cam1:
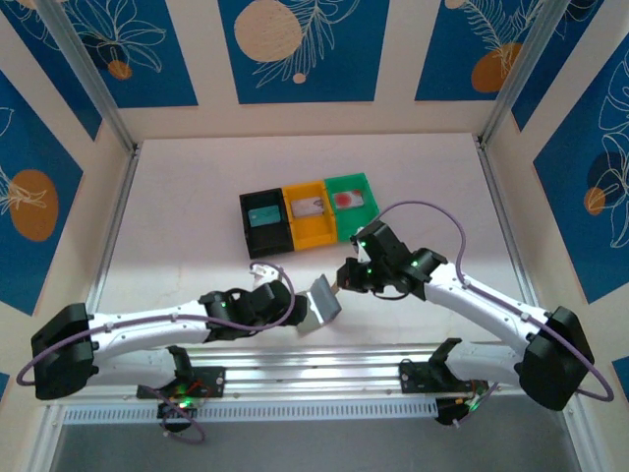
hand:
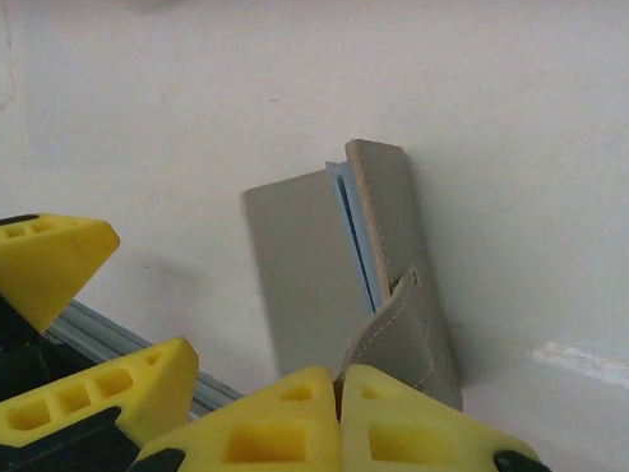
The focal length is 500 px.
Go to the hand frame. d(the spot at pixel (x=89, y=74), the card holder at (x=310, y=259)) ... 22 cm.
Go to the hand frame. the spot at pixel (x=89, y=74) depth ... 34 cm.
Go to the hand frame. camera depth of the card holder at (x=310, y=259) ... 23 cm.
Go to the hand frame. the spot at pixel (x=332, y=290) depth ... 23 cm.
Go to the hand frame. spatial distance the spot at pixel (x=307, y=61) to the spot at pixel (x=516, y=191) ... 11 cm.
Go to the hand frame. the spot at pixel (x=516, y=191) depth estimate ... 18 cm.
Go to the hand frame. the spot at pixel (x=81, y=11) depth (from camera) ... 33 cm.
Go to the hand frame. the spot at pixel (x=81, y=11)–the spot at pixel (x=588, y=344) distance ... 35 cm.
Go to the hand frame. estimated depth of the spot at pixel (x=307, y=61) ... 23 cm.
